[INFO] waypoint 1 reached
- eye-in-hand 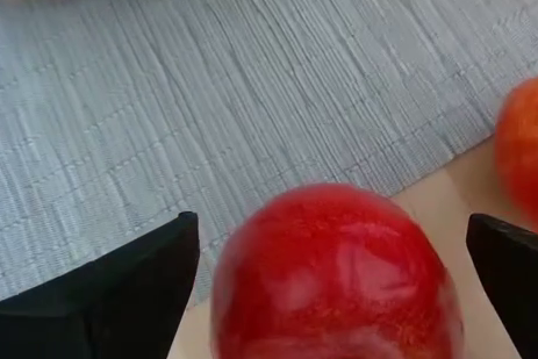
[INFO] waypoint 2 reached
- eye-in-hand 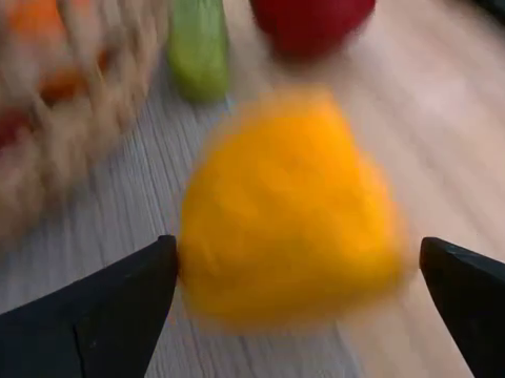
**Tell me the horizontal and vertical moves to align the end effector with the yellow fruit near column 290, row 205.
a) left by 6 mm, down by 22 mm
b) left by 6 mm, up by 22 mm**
b) left by 6 mm, up by 22 mm

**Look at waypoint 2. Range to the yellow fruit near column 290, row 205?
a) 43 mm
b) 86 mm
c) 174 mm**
b) 86 mm

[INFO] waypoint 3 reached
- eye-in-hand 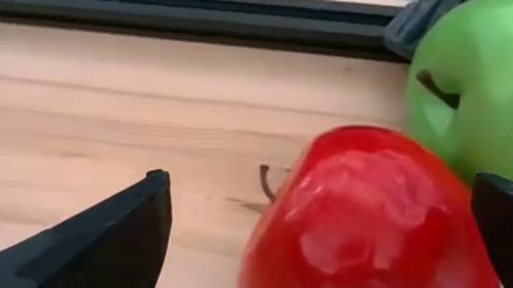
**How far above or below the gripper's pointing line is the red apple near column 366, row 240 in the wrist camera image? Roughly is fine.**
Down by 9 mm

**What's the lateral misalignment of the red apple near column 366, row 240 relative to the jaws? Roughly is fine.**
Right by 8 mm

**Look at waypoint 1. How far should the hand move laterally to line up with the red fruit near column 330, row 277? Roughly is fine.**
Left by 5 mm

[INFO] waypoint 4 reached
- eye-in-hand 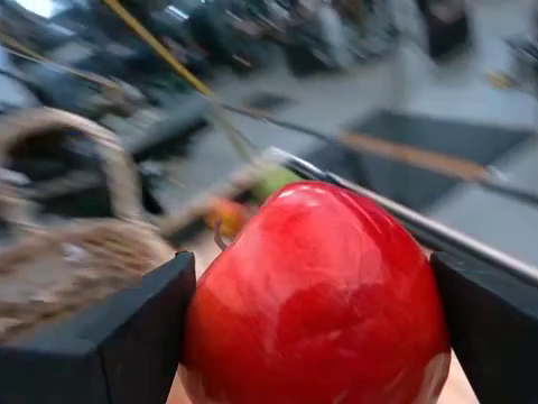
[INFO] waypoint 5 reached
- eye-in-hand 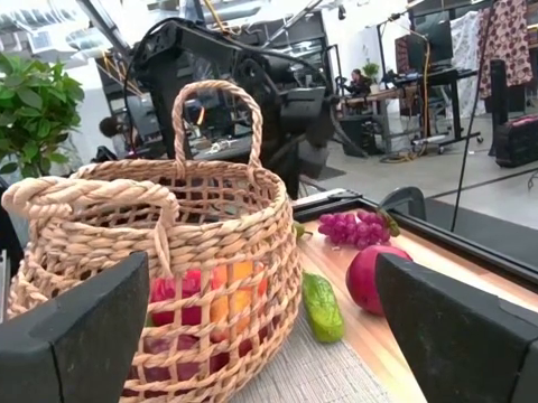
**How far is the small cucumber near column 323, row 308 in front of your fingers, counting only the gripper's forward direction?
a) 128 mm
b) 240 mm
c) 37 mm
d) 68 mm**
b) 240 mm

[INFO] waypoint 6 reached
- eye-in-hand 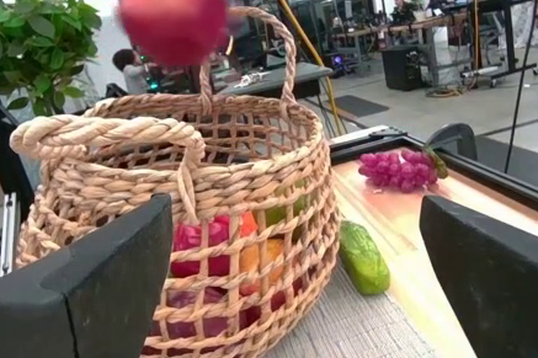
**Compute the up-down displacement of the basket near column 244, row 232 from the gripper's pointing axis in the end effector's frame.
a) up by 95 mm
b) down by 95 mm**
b) down by 95 mm

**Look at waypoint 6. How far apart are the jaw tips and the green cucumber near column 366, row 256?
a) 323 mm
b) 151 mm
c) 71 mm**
a) 323 mm

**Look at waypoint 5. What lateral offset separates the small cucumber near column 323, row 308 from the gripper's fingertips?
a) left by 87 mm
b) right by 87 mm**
b) right by 87 mm

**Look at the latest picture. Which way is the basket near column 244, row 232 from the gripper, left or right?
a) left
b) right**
a) left

